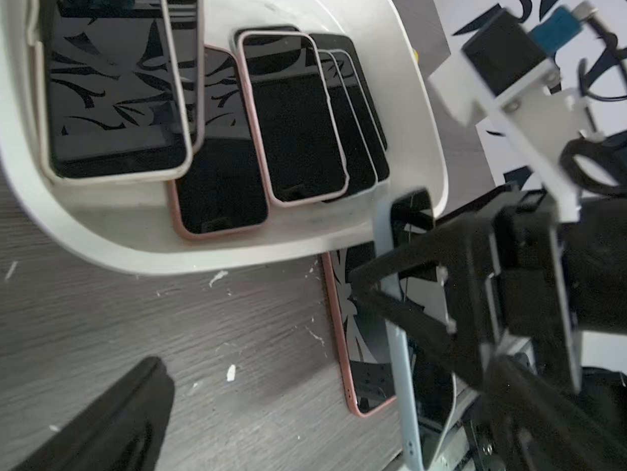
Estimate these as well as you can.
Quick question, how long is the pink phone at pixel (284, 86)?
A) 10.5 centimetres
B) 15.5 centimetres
B)

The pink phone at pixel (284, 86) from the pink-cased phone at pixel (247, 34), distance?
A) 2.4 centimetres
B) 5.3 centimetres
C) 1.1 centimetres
B)

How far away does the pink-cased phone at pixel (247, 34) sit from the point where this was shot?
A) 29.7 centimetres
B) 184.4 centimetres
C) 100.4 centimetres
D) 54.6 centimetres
A)

